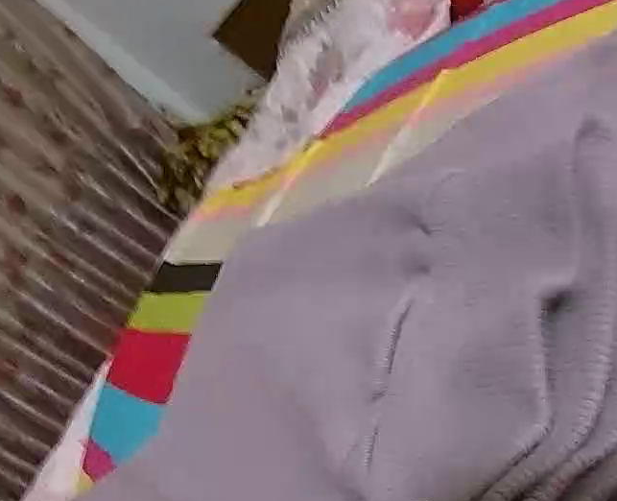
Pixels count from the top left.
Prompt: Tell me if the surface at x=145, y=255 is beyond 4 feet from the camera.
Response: Yes.

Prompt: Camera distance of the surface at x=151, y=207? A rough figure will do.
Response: 8 feet.

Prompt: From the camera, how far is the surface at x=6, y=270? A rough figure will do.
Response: 7 feet.

